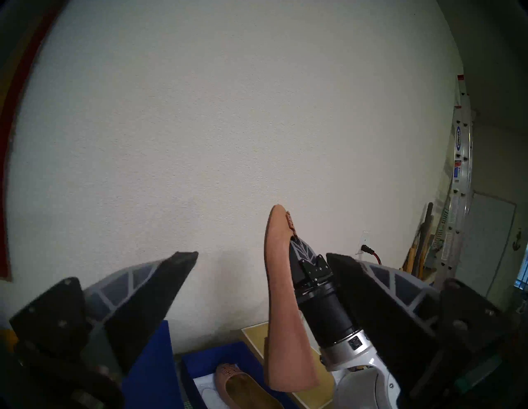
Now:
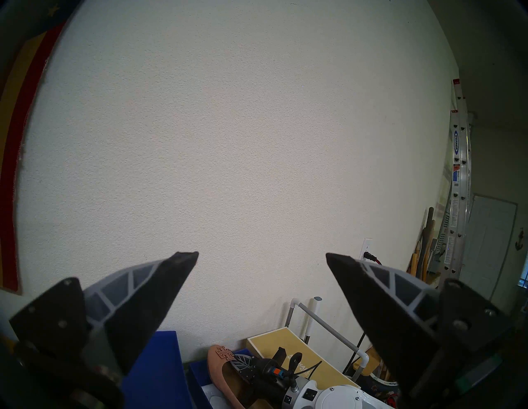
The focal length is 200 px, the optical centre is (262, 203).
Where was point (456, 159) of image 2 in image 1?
[458, 155]
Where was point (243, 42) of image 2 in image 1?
[244, 21]
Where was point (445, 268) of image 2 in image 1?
[441, 264]
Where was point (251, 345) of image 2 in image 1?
[245, 336]
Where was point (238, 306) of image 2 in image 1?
[233, 296]
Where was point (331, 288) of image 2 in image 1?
hidden
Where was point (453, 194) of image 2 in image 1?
[453, 190]
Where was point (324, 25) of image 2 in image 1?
[329, 9]
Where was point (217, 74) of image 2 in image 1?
[215, 53]
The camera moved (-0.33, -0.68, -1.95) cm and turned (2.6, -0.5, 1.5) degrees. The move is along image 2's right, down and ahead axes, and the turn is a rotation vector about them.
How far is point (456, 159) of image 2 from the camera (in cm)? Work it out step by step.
In image 1: (458, 155)
Lens distortion: too large to triangulate
Depth by eye: about 141.8 cm
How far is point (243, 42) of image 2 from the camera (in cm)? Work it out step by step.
In image 1: (244, 21)
Lens distortion: too large to triangulate
Depth by eye: about 40.8 cm
